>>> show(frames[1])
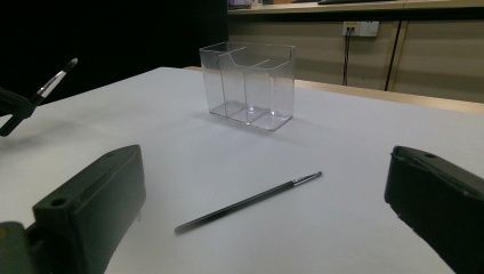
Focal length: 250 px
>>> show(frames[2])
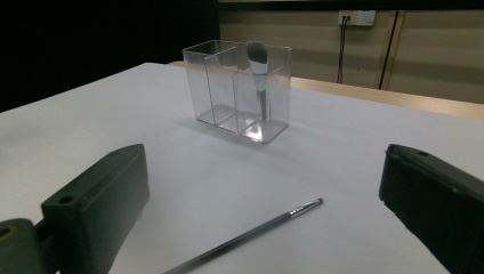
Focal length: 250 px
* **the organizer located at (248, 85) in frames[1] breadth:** 0.132 m.
